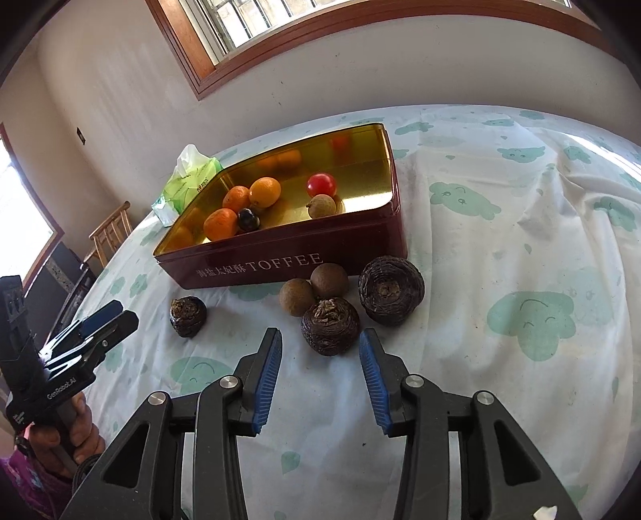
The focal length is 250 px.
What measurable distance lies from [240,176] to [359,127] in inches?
7.05

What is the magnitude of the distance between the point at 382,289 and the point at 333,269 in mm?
37

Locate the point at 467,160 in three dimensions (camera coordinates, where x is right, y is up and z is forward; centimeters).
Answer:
(16.5, 12.5, 21.8)

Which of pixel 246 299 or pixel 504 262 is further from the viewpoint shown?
pixel 246 299

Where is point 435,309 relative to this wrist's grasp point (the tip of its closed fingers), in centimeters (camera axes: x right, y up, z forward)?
(6.6, 1.5, 0.0)

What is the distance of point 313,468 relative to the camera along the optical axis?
95 mm

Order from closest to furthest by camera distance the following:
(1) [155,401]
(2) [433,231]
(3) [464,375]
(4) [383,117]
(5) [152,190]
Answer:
1. (1) [155,401]
2. (3) [464,375]
3. (2) [433,231]
4. (4) [383,117]
5. (5) [152,190]

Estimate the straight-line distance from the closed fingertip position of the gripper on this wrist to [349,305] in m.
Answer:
0.026

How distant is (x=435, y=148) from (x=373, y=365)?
280mm

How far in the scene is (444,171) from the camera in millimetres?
213

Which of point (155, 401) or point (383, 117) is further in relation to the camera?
point (383, 117)

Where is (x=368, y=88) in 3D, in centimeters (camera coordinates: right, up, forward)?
(12.6, 47.3, 49.3)

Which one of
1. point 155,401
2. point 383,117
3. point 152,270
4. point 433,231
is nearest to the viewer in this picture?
point 155,401

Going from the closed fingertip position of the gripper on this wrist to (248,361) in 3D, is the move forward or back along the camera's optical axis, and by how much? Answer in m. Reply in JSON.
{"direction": "back", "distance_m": 0.040}

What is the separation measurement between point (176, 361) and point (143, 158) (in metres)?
1.582

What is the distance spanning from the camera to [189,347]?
18.1 cm

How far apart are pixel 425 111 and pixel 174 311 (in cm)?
49.8

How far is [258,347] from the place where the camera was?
0.524 ft

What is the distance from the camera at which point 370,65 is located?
438 millimetres

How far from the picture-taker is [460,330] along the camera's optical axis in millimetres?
114

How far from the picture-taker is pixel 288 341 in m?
0.154

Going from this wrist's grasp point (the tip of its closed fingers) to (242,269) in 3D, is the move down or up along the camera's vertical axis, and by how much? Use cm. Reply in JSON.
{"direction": "up", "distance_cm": 3.9}

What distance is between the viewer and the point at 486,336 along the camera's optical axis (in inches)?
4.13

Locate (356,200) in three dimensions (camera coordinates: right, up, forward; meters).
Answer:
(0.036, 0.070, 0.231)

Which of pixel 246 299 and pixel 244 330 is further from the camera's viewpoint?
pixel 246 299

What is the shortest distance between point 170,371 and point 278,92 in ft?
2.484

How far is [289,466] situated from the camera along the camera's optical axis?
99 millimetres
